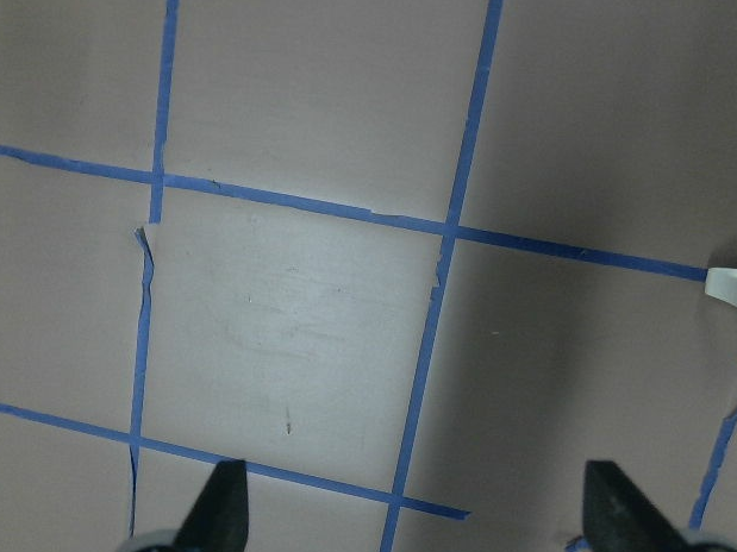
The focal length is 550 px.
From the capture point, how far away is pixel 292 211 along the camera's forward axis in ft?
1.448

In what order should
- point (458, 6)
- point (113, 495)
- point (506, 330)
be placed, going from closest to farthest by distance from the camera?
point (458, 6)
point (506, 330)
point (113, 495)

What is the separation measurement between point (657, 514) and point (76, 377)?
0.501 metres

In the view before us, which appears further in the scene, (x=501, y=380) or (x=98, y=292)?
(x=98, y=292)

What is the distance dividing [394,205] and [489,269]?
0.294 ft

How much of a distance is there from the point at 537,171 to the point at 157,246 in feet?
1.020

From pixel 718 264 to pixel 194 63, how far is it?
16.72 inches

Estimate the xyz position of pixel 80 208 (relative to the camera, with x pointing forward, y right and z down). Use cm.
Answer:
(46.4, -24.2, -5.7)

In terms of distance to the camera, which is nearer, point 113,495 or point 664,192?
point 664,192

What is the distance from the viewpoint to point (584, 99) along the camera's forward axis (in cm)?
39.7

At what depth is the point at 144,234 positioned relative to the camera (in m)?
0.462

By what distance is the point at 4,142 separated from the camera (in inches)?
18.19

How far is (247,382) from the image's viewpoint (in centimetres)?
47.6

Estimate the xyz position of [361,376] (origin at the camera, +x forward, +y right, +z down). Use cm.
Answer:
(46.2, -0.6, 8.4)

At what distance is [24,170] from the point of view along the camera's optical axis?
1.524 feet

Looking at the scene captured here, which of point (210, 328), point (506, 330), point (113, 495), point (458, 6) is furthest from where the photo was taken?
point (113, 495)

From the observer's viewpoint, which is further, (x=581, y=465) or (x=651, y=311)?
(x=581, y=465)

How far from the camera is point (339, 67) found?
1.362 ft

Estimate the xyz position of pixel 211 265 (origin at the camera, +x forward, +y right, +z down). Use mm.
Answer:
(459, -131, -8)

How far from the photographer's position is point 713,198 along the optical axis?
399 mm

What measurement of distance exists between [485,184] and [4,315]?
435 millimetres

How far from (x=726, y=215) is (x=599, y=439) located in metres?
0.196

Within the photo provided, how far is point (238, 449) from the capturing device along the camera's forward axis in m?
0.490
